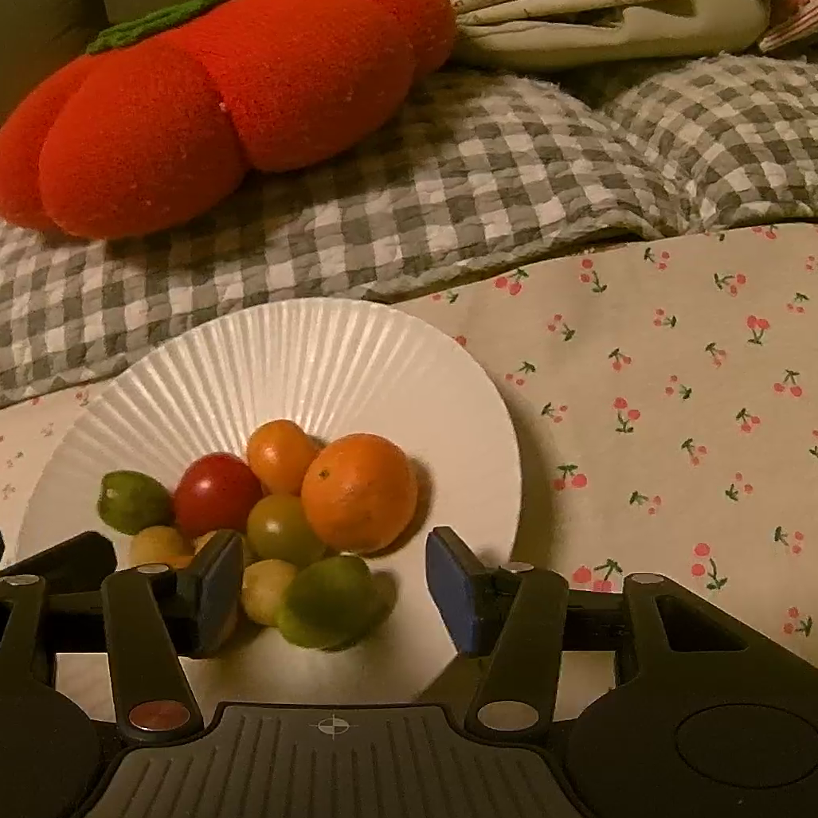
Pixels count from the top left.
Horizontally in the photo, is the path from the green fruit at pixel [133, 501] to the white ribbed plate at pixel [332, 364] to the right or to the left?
right

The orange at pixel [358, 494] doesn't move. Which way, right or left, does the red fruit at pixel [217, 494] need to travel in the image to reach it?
right

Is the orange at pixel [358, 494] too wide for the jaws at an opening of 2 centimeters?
yes

